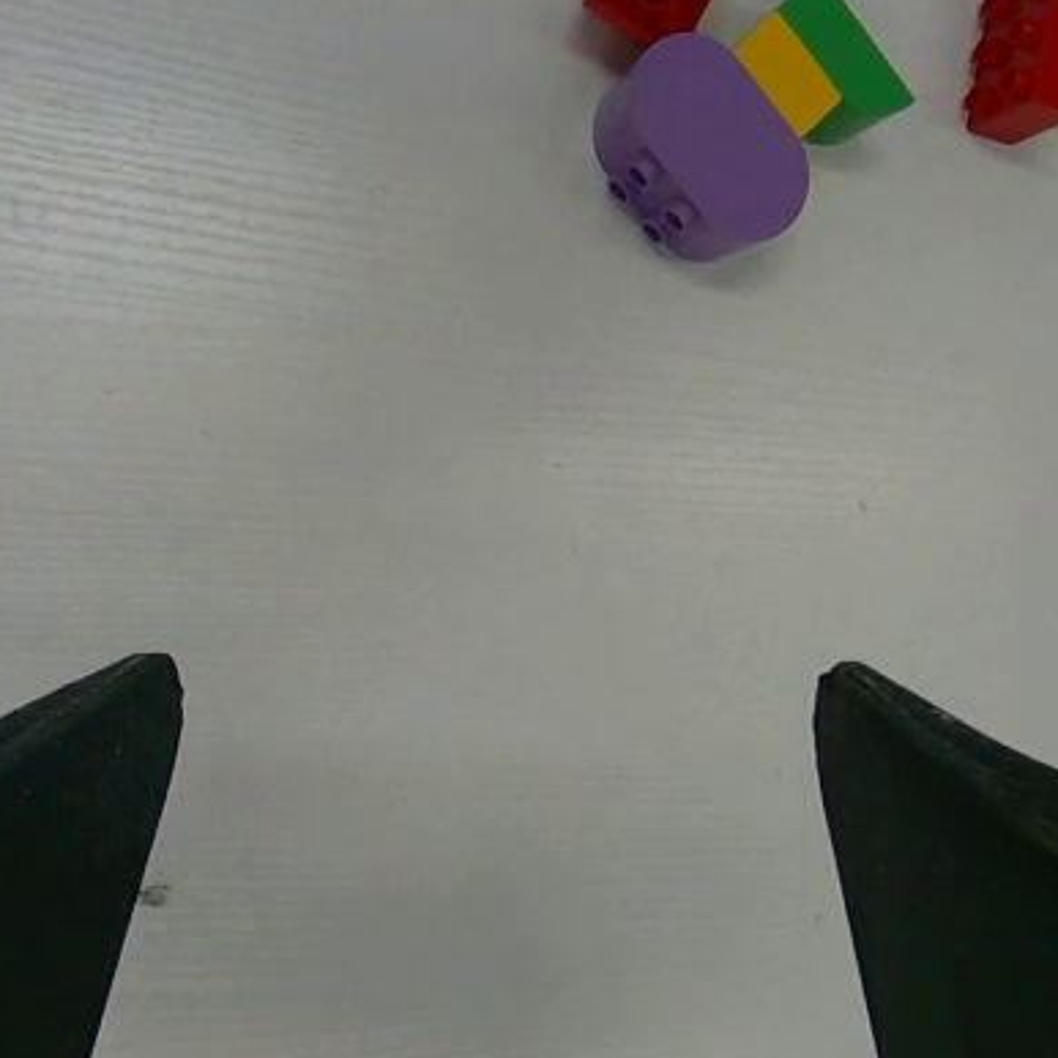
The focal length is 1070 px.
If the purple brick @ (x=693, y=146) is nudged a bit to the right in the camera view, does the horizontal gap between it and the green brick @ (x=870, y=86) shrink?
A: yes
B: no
A: yes
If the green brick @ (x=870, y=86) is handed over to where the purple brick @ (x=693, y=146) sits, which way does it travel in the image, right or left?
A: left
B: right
A: left
